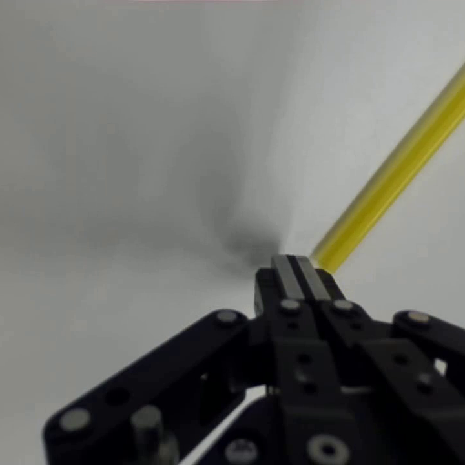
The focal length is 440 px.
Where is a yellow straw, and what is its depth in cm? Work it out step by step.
Location: (352, 231)
Endpoints: (421, 116), (446, 137)
Size in pixels = sqrt((446 - 421)^2 + (137 - 116)^2) = 33 px
Real size: about 1.3 cm
Distance from the camera = focal length * real size / size in pixels = 440 * 1.3 / 33 = 17.3 cm
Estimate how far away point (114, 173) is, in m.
0.151
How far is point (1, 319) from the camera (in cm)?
16.8
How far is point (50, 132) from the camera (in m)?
0.141
